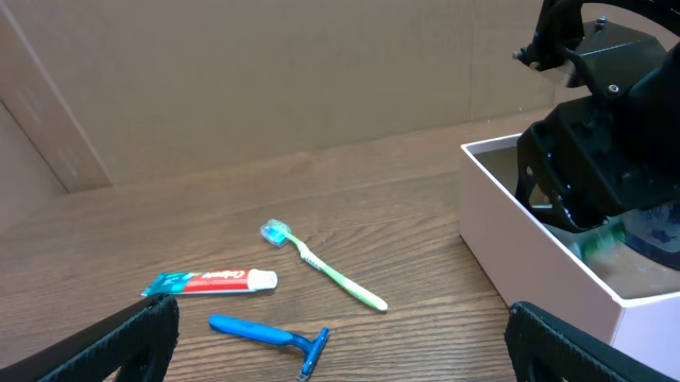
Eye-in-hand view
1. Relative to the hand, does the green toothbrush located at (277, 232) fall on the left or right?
Left.
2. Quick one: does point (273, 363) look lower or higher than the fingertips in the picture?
Lower.
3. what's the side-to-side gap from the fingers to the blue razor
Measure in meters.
0.075 metres left.
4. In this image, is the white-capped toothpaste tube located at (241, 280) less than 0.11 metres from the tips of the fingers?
No.
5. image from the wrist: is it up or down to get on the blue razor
Down.
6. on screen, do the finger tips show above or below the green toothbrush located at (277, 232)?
Below.
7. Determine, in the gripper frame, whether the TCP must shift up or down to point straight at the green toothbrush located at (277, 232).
Down.
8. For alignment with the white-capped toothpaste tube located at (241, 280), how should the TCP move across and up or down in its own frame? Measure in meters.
0.097 metres left, then 0.154 metres down.
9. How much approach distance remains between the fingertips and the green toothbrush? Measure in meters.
Approximately 0.270 metres.
